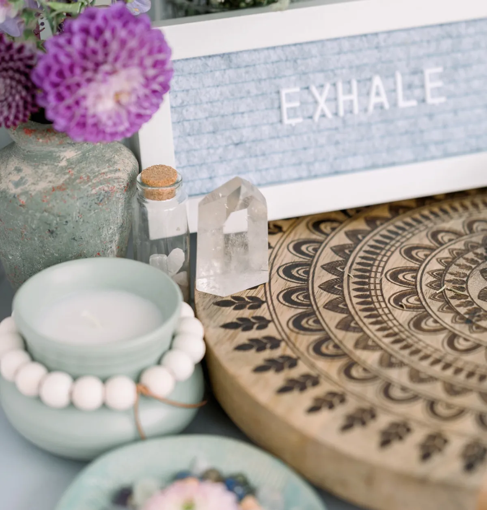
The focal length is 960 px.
The span of the large clear quartz crystal at (231, 239) from edge to edge is 3.6 cm.
The breadth of the mint green ceramic dish at (98, 280) is about 7.5 cm.
In real life, the white plastic letter at (377, 96) is about 2.2 cm long.
